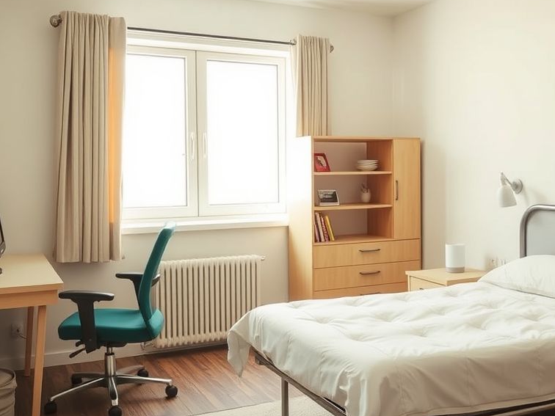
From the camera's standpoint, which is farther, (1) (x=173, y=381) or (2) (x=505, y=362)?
(1) (x=173, y=381)

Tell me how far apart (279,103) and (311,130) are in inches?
15.3

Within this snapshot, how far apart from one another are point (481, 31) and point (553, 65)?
776 mm

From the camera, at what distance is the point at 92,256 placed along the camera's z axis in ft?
15.6

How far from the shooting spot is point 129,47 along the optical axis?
5104 millimetres

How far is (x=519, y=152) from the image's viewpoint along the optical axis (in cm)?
438

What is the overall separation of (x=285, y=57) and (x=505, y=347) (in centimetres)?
348

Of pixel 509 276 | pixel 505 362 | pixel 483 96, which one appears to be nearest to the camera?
pixel 505 362

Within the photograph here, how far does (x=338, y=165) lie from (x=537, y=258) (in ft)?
6.93

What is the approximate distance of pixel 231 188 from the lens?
5456mm

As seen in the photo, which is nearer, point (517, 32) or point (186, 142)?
point (517, 32)

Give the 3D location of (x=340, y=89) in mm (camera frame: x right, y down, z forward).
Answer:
(509, -960, 5608)

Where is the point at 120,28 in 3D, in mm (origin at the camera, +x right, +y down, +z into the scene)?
(-1036, -1195, 4793)

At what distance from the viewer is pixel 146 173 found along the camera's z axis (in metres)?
5.18

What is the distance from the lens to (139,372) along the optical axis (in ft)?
14.6

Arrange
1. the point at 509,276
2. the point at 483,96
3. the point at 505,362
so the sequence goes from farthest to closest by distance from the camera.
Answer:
the point at 483,96 > the point at 509,276 > the point at 505,362

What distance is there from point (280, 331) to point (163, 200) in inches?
94.5

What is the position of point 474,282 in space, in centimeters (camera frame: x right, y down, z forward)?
(117, 45, 406)

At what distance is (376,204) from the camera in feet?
18.0

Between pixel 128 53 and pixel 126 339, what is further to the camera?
pixel 128 53

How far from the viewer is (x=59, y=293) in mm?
3795

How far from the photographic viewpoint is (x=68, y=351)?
4.91m

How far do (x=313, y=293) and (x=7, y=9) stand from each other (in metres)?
2.76
